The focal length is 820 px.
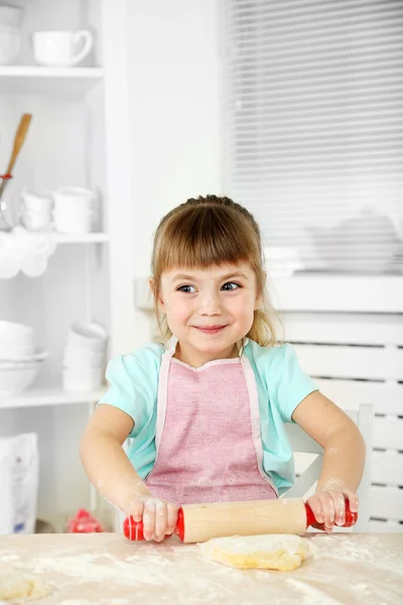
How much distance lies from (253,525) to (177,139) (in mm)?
1779

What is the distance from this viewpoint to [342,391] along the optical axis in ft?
7.61

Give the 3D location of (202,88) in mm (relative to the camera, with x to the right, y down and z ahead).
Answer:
(2, -683, 2617)

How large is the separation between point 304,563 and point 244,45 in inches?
80.7

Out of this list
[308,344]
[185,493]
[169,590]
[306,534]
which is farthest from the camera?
[308,344]

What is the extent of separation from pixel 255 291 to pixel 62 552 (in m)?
0.59

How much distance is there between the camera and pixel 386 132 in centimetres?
243

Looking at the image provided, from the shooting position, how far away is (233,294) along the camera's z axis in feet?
4.31

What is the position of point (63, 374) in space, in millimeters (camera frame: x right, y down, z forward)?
(-411, 215, 2451)

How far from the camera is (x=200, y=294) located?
4.27 feet

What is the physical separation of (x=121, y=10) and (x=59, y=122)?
0.50m

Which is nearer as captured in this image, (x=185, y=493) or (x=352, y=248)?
(x=185, y=493)

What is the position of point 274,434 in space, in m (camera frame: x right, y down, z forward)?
(0.13, 0.23, 1.41)

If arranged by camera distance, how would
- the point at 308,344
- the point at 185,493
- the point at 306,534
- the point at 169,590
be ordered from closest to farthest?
the point at 169,590
the point at 306,534
the point at 185,493
the point at 308,344

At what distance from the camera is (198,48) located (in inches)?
103

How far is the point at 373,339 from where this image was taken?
90.0 inches

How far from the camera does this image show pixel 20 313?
2.71 metres

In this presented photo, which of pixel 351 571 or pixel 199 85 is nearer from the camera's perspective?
pixel 351 571

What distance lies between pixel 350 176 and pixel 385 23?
17.9 inches

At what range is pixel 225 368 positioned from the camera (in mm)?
1417

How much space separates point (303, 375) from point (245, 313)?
167 millimetres

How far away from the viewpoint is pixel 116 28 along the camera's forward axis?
7.56ft

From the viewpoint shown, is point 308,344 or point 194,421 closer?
point 194,421
